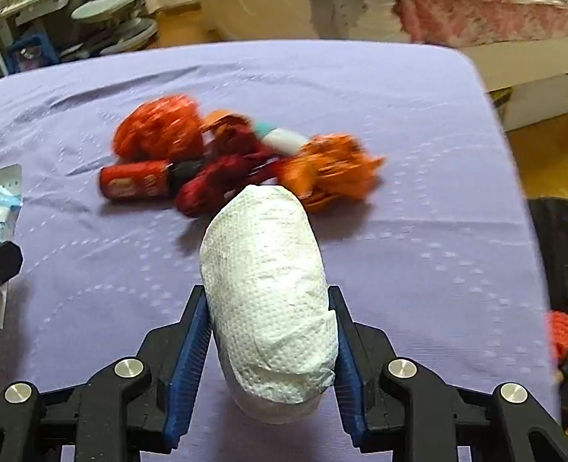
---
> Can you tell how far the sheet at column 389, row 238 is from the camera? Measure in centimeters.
I'd say 19.5 cm.
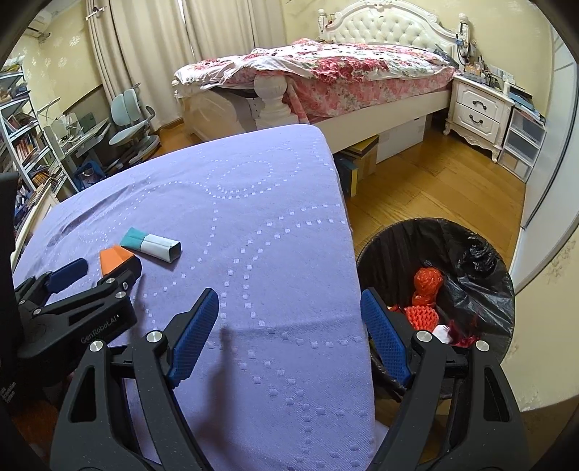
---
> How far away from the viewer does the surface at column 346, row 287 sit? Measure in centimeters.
12.5 cm, roughly.
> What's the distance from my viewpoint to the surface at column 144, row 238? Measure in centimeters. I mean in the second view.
17.1 cm or so.
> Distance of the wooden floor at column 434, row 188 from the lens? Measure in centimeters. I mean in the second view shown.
It's roughly 101.9 cm from the lens.
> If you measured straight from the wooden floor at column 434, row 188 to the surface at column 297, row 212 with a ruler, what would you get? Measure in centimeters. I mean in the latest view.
~117.7 cm
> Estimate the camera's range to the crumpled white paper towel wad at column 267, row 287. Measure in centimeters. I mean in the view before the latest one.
Close to 9.7 cm.
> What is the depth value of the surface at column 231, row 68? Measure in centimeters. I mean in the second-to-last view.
I'd estimate 35.4 cm.
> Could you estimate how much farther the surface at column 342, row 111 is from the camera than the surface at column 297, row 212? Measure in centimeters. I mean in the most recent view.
It's 57.6 cm deeper.
